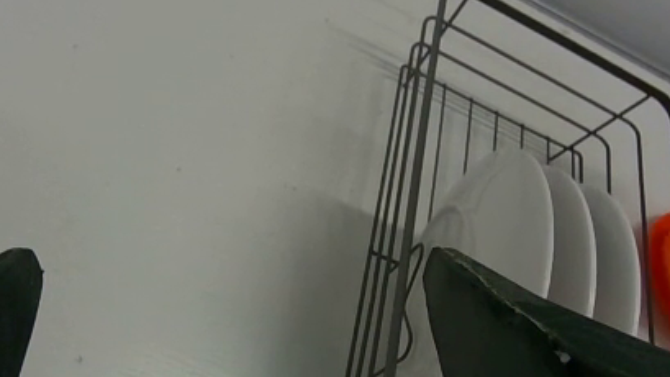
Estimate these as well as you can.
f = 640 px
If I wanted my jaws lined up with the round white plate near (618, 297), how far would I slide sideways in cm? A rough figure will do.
right 19
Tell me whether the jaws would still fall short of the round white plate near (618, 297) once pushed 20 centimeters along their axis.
Nope
